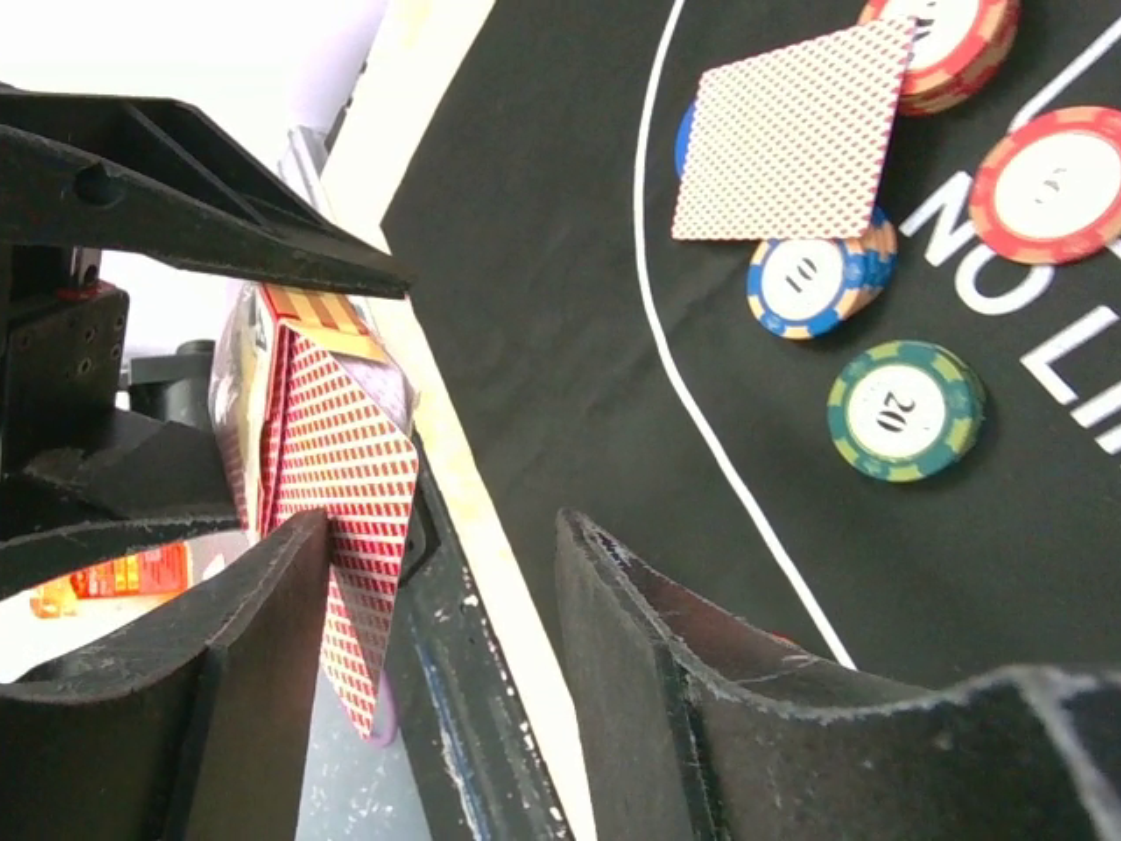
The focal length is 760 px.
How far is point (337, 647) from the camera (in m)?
0.154
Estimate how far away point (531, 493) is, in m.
0.373
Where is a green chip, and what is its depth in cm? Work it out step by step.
Pixel: (908, 395)
Edge pixels: (851, 464), (956, 359)
Size in the image = √((956 − 851)² + (464 − 359)²) = 148 px
Physical size ≈ 4.0 cm
Distance from the camera = focal length × physical size ÷ size in the image = 760 × 4.0 ÷ 148 = 20.5 cm
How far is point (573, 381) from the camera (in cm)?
34.9
